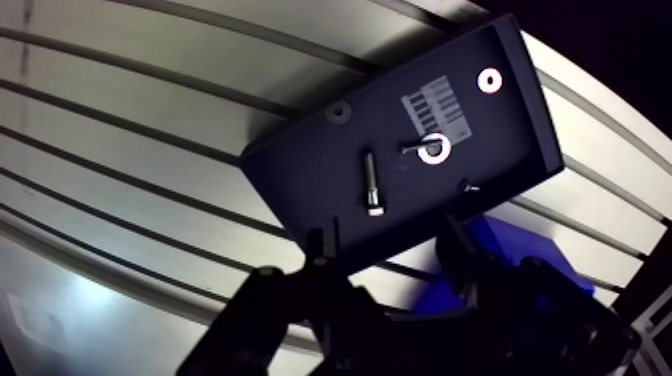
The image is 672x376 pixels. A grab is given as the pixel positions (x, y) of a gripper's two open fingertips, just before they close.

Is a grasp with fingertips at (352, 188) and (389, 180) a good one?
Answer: Yes

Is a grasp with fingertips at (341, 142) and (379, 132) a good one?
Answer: No

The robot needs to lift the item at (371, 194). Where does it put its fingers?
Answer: [[348, 183], [393, 177]]

